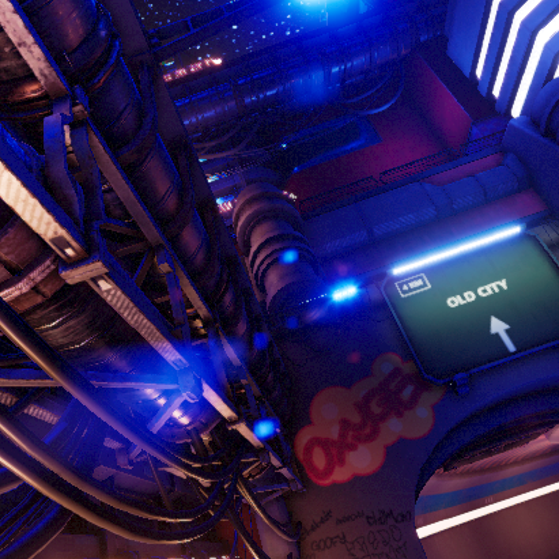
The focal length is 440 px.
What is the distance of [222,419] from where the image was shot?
8449 millimetres

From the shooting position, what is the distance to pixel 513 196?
25.5m

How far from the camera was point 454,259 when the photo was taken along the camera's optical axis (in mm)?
20770

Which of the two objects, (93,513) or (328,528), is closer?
(93,513)

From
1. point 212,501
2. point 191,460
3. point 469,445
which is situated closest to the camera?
point 191,460

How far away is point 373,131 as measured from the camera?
141ft

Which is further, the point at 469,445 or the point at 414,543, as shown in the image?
the point at 469,445

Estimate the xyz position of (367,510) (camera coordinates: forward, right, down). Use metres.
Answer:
(15.93, 3.44, 9.01)

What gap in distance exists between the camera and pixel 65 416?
458 centimetres

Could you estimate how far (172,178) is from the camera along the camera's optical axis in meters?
7.16

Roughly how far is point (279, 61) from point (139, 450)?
40934mm

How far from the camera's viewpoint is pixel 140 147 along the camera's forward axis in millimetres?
5938

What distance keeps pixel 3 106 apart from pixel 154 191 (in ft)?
6.95

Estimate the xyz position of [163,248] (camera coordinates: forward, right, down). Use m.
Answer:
(6.75, -1.77, -0.44)

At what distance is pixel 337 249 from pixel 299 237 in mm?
6095

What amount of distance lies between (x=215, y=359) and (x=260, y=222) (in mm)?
13522

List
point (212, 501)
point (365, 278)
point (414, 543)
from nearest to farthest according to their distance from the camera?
point (212, 501) → point (414, 543) → point (365, 278)

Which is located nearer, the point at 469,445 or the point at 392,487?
the point at 392,487

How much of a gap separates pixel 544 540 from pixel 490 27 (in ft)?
157

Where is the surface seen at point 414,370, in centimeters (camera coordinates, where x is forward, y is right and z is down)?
(1873, 590, 408)

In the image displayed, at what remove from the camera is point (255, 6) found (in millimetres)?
7233

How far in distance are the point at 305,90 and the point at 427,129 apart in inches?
460

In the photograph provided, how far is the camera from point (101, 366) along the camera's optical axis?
522 cm
